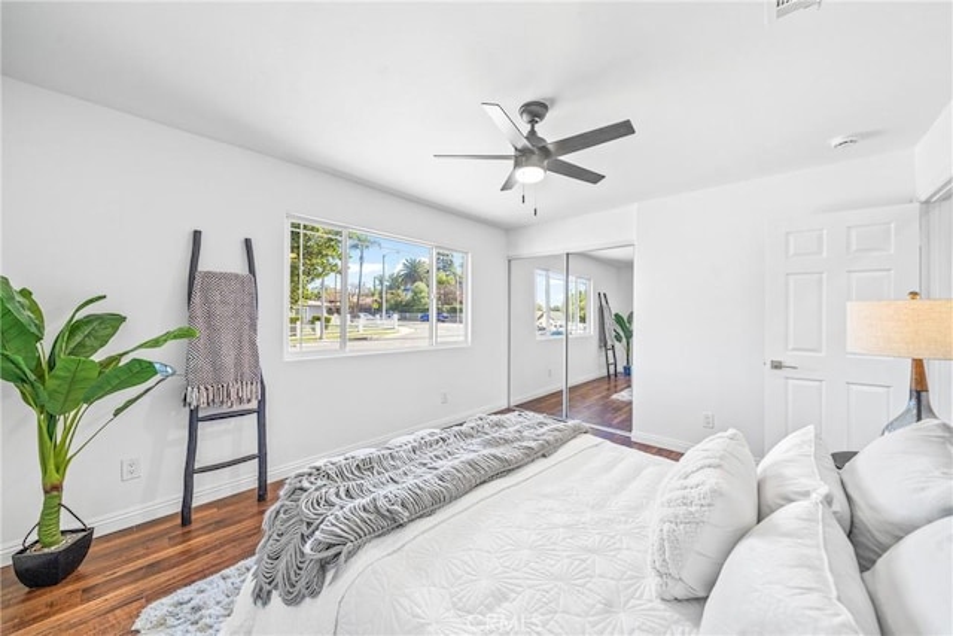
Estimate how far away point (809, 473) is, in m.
1.123
